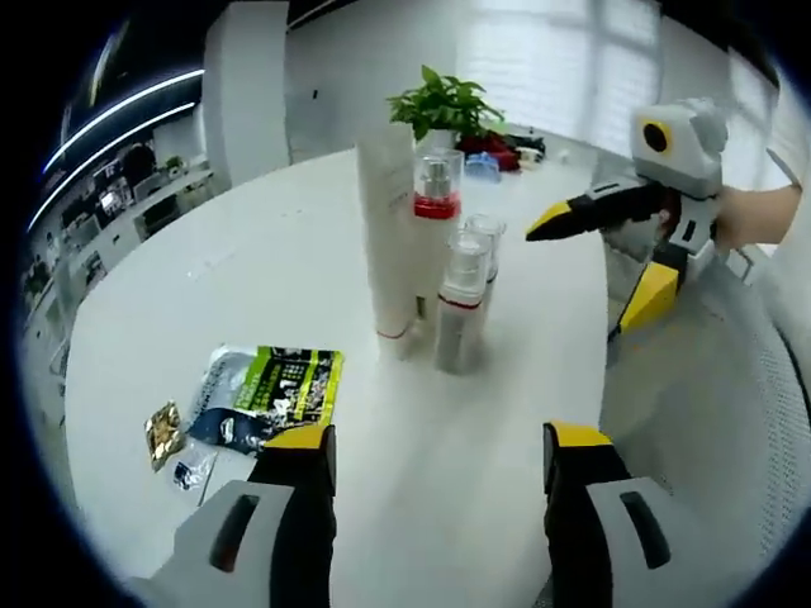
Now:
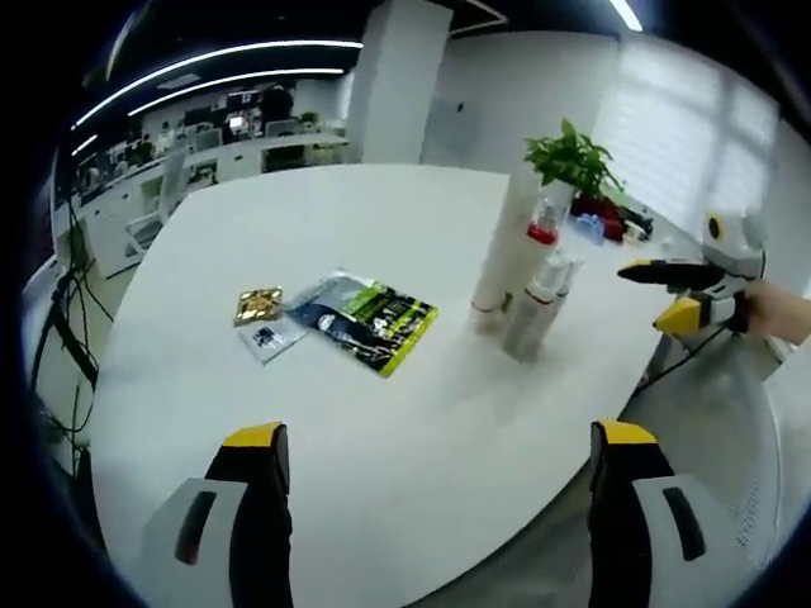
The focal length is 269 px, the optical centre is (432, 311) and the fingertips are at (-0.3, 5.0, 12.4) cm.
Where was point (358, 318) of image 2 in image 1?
[257, 410]
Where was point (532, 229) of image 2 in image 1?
[420, 205]
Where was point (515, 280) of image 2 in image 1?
[421, 280]
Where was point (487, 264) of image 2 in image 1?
[375, 272]
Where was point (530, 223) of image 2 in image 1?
[414, 197]
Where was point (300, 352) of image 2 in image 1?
[222, 480]
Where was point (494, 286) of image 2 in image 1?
[398, 298]
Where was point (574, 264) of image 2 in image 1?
[495, 236]
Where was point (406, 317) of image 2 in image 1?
[308, 381]
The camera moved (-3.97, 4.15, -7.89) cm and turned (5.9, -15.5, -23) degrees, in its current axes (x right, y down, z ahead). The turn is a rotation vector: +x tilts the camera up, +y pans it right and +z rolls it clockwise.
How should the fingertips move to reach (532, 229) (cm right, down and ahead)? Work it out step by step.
In image 1: (420, 205)
Lens distortion: too large to triangulate
Depth ≈ 26.1 cm
Right of the camera ≈ 10.6 cm
Down from the camera ≈ -8.7 cm
Offset = (right, down, depth) - fingertips = (10.6, -8.7, 26.1) - (-0.3, 5.0, 12.4) = (10.9, -13.7, 13.7) cm
Between the fingers? no
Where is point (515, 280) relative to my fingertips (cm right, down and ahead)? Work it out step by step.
In image 1: (421, 280)
Lens distortion: small
With the camera's turn undone = (421, 280) rotated by (-5.9, 15.5, 23) degrees = (501, 320)
Shift in y = 320 - 280 = 40 px
Pixels from centre = 320 - 311 = 9 px
Depth = (focal length * move down - pixels from centre * move ahead) / shift = (269 * 4.15 - 9 * (-7.89)) / 40 = (1116.35 - (-71.01)) / 40 = 1187.36 / 40 = 29.7 cm
Right of the camera ≈ 9.5 cm
Down from the camera ≈ -3.6 cm
Offset = (right, down, depth) - fingertips = (9.5, -3.6, 29.7) - (-0.3, 5.0, 12.4) = (9.8, -8.6, 17.3) cm
Between the fingers? no
